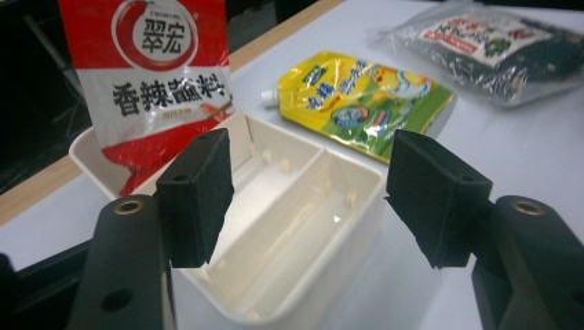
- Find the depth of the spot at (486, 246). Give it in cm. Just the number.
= 7.4
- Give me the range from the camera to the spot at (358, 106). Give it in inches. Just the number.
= 13.5
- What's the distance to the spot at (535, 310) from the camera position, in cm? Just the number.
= 5.1
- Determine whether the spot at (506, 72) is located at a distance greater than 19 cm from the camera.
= yes
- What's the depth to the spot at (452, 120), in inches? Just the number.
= 12.8
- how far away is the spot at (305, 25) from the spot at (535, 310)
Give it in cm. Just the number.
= 62.2
